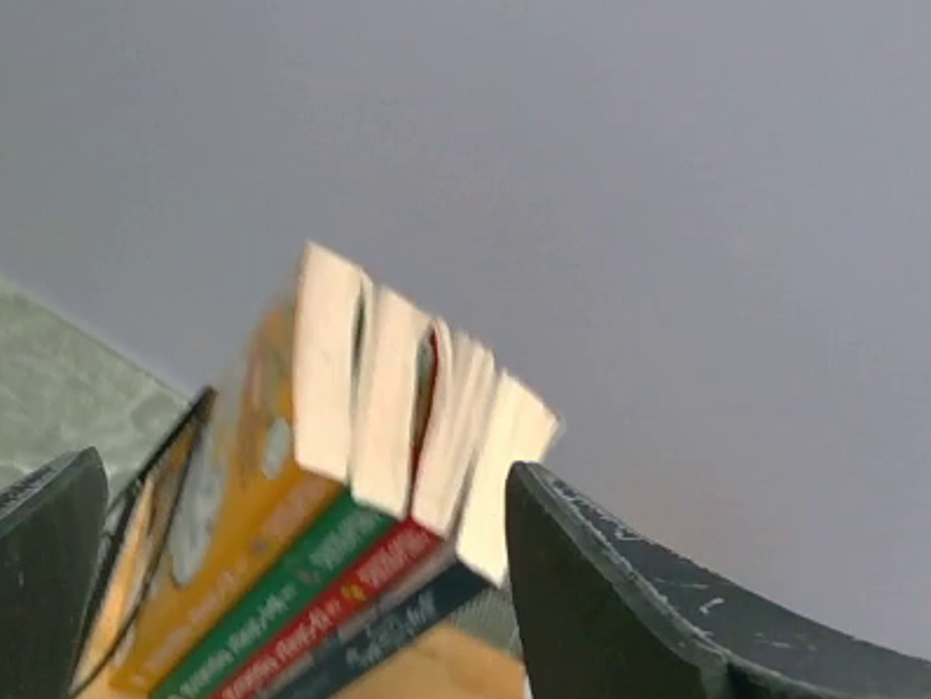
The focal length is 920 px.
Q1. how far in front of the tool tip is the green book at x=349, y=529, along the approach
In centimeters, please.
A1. 9.1 centimeters

